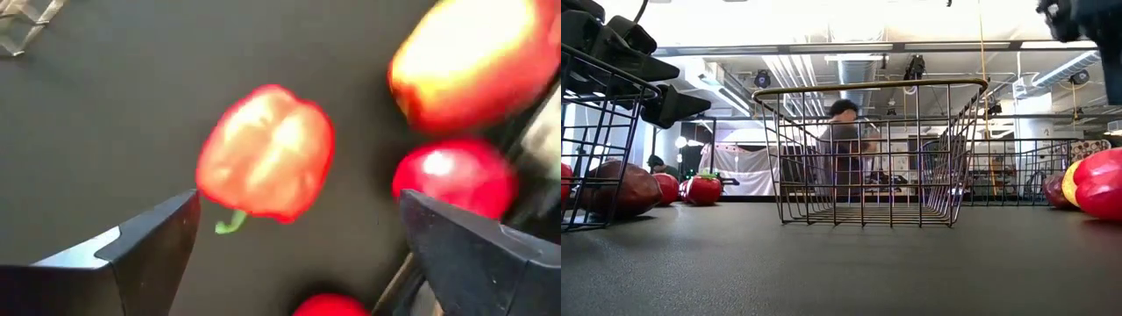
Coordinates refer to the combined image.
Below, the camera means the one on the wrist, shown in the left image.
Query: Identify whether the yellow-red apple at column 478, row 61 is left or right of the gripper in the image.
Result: Right.
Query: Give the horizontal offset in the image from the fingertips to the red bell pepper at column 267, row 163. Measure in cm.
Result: 1.8 cm left.
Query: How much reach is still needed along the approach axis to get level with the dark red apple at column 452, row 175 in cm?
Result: About 7.7 cm.
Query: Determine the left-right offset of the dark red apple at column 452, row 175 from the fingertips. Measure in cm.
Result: 10.3 cm right.
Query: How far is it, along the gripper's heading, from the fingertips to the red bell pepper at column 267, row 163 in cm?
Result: About 4.4 cm.
